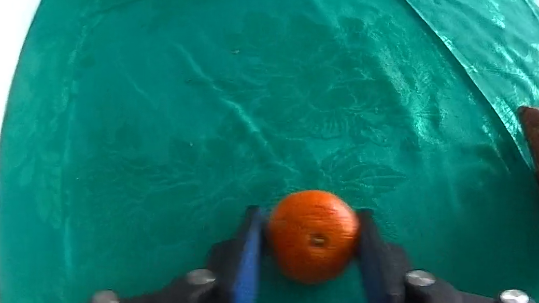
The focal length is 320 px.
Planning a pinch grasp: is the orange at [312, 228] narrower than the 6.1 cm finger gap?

Yes.

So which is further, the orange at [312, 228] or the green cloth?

green cloth

